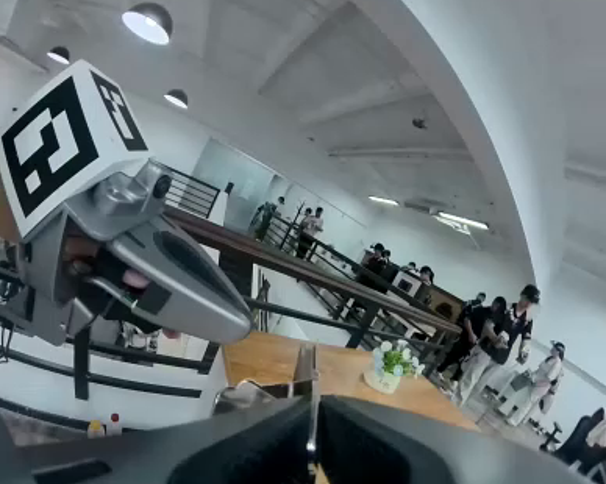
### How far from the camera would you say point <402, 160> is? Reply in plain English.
Point <402, 160> is at a depth of 491.5 cm.

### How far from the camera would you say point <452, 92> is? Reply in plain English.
The camera sees point <452, 92> at a depth of 109.4 cm.

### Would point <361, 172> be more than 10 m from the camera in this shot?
no

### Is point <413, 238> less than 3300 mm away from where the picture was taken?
no

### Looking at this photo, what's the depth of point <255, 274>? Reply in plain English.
Point <255, 274> sits 520.5 cm from the camera.

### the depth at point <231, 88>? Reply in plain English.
In this image, the depth of point <231, 88> is roughly 517.5 cm.

